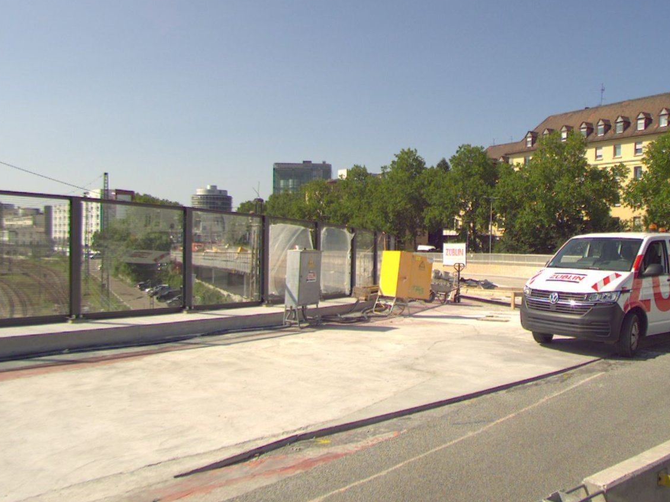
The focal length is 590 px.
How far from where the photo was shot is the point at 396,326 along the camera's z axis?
11585mm

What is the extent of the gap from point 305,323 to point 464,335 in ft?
10.1

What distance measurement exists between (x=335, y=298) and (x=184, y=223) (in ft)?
17.0

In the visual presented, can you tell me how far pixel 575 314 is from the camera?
348 inches

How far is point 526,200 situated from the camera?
70313 millimetres

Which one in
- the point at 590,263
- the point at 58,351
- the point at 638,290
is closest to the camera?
the point at 58,351

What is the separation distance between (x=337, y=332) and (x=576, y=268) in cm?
427

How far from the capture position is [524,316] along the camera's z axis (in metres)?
9.81

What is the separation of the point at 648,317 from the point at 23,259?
946 cm

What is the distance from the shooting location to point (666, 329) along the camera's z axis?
9.40 meters

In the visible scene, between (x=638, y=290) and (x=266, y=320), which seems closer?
(x=638, y=290)

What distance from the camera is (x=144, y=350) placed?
852cm

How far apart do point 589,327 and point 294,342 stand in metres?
4.60

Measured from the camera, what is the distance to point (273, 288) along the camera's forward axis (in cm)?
1268

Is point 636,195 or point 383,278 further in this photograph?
point 636,195

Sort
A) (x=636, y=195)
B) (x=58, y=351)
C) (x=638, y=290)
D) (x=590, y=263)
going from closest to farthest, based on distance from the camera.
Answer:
(x=58, y=351), (x=638, y=290), (x=590, y=263), (x=636, y=195)

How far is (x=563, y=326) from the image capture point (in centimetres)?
883

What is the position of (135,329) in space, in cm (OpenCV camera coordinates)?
(-297, 113, 916)

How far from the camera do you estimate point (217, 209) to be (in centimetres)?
1140

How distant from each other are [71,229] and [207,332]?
8.48 ft

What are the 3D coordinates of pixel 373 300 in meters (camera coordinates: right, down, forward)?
(1.02, 1.23, 15.21)

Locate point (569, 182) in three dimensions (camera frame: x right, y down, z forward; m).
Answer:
(27.16, -7.63, 65.79)

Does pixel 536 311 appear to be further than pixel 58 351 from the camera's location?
Yes
